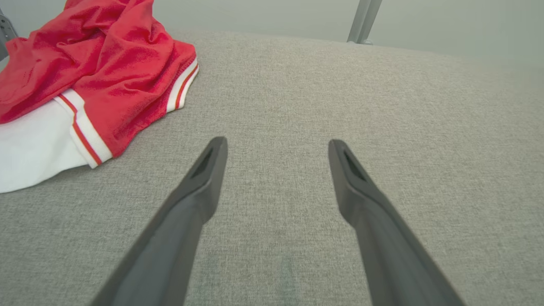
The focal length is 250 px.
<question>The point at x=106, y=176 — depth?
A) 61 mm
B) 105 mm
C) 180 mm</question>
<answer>C</answer>
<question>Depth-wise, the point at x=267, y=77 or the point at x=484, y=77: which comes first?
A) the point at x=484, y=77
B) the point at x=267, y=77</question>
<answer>B</answer>
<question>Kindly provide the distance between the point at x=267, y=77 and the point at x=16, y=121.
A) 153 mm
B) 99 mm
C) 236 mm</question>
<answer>C</answer>
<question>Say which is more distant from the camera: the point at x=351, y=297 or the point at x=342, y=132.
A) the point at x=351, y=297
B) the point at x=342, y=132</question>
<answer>B</answer>
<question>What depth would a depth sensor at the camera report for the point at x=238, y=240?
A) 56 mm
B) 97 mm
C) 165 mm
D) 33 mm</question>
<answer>C</answer>
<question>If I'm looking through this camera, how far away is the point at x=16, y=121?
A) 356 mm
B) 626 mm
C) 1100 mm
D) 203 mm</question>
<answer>D</answer>
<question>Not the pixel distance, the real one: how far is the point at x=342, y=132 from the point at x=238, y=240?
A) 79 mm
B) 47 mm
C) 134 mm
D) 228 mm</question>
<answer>C</answer>
